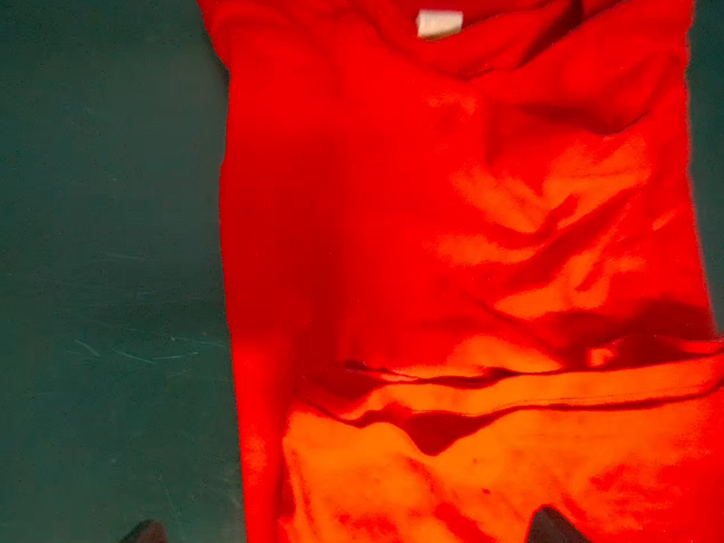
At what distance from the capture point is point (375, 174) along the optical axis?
0.213 meters

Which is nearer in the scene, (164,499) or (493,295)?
(164,499)

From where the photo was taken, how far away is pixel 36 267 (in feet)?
0.591

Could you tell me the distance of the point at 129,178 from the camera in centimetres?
19.5

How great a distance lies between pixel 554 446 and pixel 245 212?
19.3cm

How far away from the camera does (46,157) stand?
0.190 metres

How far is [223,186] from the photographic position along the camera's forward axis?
0.649ft

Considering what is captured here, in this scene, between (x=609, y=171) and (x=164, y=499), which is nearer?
(x=164, y=499)

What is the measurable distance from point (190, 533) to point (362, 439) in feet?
0.296

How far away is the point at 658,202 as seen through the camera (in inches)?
9.06

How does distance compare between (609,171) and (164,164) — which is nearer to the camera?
(164,164)

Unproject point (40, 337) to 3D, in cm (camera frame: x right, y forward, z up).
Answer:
(-15.4, 17.6, -2.9)

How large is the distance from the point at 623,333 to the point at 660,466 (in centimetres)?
6.5

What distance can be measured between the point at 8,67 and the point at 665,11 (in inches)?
14.18

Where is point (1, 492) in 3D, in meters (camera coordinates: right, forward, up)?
(-0.164, 0.163, -0.093)

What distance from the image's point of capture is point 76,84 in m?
0.199

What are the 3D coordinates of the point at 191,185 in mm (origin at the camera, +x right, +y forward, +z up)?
(-90, 199, 42)

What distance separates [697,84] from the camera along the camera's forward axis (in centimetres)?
26.1

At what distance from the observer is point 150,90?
0.204 m

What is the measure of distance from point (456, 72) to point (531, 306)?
5.24 inches

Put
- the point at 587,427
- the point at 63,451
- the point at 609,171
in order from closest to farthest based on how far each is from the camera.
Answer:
1. the point at 63,451
2. the point at 587,427
3. the point at 609,171

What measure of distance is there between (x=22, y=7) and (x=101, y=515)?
245mm

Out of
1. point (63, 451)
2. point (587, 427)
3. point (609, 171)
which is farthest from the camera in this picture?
point (609, 171)
